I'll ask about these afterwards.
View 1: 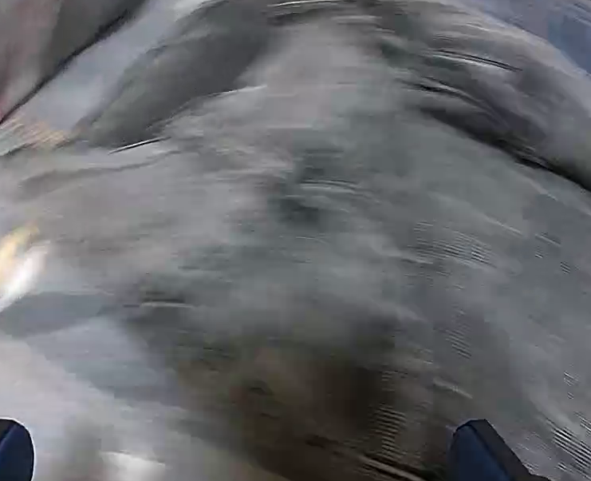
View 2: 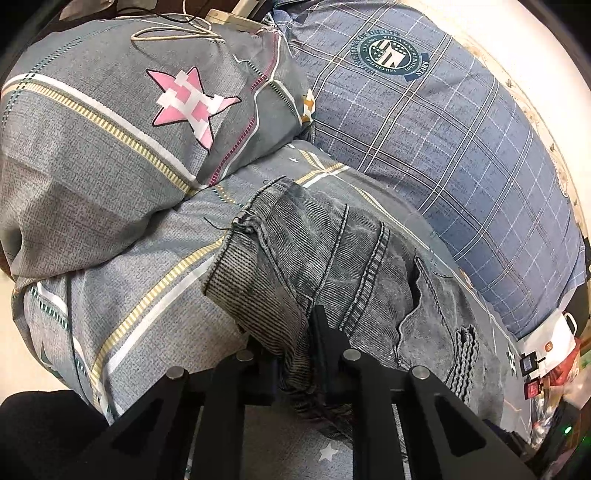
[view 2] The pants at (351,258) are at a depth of 15.7 centimetres.
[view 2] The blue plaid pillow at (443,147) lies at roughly 34.4 centimetres from the camera.
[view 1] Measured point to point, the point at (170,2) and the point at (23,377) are 26.7 centimetres apart.
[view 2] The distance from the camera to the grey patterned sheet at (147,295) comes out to 12.3 centimetres.
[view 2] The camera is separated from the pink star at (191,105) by 15.3 centimetres.
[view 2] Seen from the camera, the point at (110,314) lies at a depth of 10.4 centimetres.
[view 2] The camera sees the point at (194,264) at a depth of 14.9 centimetres.
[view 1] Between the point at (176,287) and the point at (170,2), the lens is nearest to the point at (176,287).
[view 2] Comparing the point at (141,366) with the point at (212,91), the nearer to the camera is the point at (141,366).
